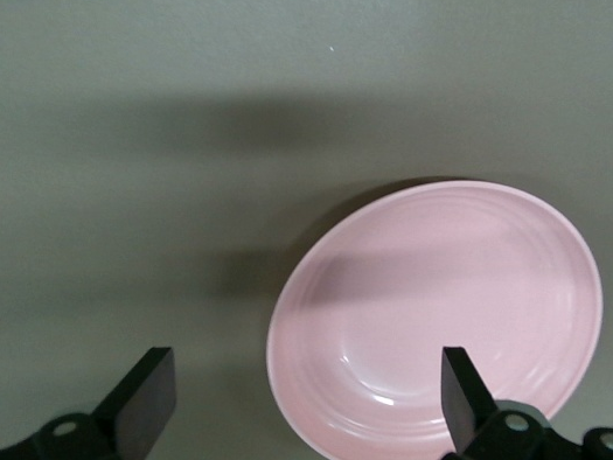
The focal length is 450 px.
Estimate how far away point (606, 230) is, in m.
0.28
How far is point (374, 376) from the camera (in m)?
0.28
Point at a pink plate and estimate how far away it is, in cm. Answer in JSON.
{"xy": [472, 265], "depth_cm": 26.9}
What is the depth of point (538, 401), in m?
0.29
